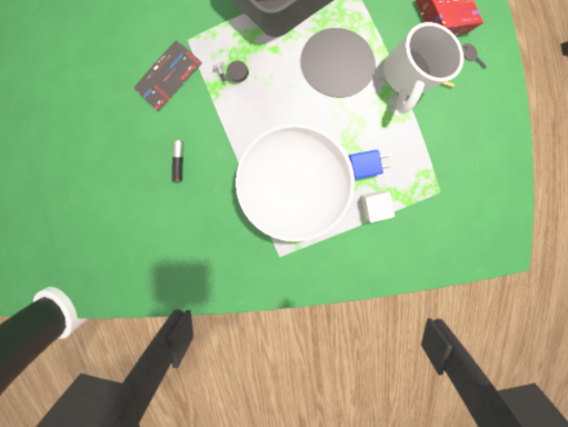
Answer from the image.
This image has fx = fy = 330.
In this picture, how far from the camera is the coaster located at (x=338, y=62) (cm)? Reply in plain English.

Depth: 37.1 cm.

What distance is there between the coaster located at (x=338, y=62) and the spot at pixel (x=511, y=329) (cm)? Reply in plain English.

Best guess: 166.5 cm.

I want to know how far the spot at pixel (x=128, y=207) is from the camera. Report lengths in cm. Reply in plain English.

Its depth is about 41.7 cm.

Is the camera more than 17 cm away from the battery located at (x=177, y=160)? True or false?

True

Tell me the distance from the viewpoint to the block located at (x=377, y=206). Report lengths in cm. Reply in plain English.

The camera is 37.4 cm from the block located at (x=377, y=206).

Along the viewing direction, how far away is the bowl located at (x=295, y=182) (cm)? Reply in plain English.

39.8 cm.

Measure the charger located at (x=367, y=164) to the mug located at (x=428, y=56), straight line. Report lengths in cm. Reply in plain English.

Around 16.4 cm.

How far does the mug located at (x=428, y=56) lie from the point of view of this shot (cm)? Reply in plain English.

It's about 35.1 cm away.

